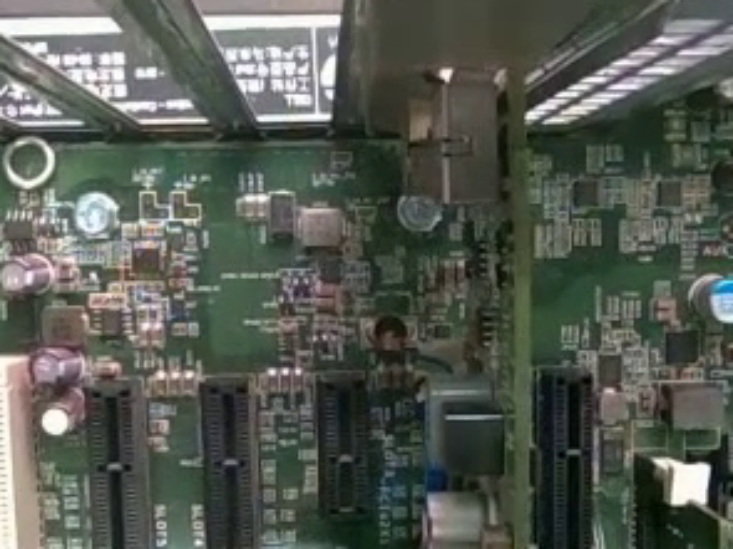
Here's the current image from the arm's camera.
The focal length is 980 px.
<question>Could you estimate how far the spot at pixel (443,306) is from the camera, in centimeters? Leave out the unit.</question>
<answer>18.2</answer>
<question>Say the depth of the green motherboard near (284,276). (Unit: centimeters) Leave out the unit.</question>
<answer>18.0</answer>
<question>is the spot at pixel (319,78) behind the spot at pixel (597,28) depth-wise
Yes or no?</question>
<answer>Yes.</answer>
<question>distance camera the spot at pixel (23,170)
(Unit: centimeters) Leave out the unit.</question>
<answer>17.7</answer>
<question>Estimate, in the real 3D scene, the distance from the green motherboard near (284,276) to the spot at pixel (319,78). (Unit: centimeters) Leave out the unit.</question>
<answer>3.6</answer>
<question>how far between the spot at pixel (38,180) and the spot at pixel (597,28)
(Unit: centimeters) Leave out the unit.</question>
<answer>11.8</answer>
<question>The spot at pixel (38,180) or the spot at pixel (431,18), farther from camera?</question>
<answer>spot at pixel (38,180)</answer>
